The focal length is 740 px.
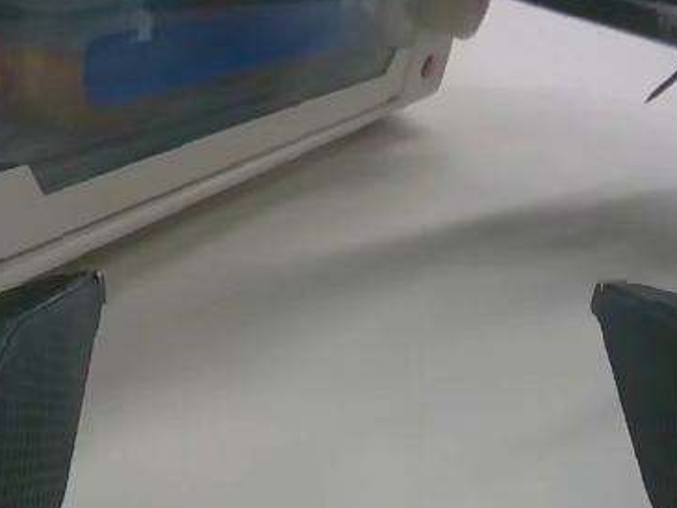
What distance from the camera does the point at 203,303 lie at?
0.25 m

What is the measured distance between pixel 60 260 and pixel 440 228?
0.16m

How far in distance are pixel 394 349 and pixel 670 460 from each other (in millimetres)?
165

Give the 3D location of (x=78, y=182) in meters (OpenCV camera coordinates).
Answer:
(-0.079, -0.022, 0.220)

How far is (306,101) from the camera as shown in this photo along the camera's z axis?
1.016ft

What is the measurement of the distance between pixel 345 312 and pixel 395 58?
15.5 centimetres

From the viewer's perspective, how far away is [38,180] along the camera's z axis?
20.5cm

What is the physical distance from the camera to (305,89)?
0.31 meters

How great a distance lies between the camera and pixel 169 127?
24.7cm

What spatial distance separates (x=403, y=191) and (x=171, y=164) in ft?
0.41

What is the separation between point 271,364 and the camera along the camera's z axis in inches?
8.99

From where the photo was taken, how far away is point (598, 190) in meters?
0.38

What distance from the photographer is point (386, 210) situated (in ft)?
1.06

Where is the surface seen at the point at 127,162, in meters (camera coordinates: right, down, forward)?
(-0.069, -0.030, 0.235)

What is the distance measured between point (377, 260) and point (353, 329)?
0.154ft

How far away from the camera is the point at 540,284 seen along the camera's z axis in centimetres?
30.1

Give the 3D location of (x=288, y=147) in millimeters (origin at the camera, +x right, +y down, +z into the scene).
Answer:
(-22, -46, 313)

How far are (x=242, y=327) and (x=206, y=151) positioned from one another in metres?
0.07
